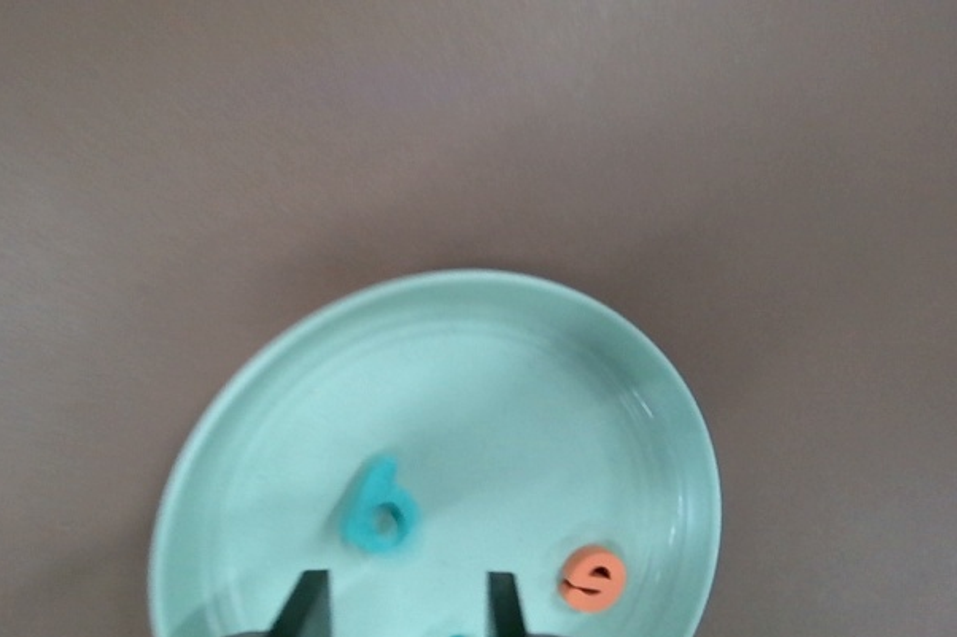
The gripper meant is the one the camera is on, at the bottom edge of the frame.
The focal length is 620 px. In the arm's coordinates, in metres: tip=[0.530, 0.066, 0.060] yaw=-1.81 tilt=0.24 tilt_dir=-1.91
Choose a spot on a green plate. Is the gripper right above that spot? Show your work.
Green plate: pixel (464, 383)
Going straight down, the gripper lands at: (382, 530)
Offset right in the image ≈ 0.031 m
Offset up in the image ≈ 0.051 m
Image right, in the arm's axes = (cos(yaw), sin(yaw)) = (cos(-1.81), sin(-1.81)) = (-0.237, -0.972)
Image up, in the arm's axes = (-sin(yaw), cos(yaw)) = (0.972, -0.237)
Move = offset right * image right + offset up * image up = 0.031 * (-0.237, -0.972) + 0.051 * (0.972, -0.237) = (0.042, -0.042) m
Target = tip + move = (0.530, 0.066) + (0.042, -0.042) = (0.572, 0.024) m
Length of the move = sqrt(0.042^2 + (-0.042)^2) = 0.059 m
Lined up (within 0.02 m)? 0.059 >= 0.02, so no
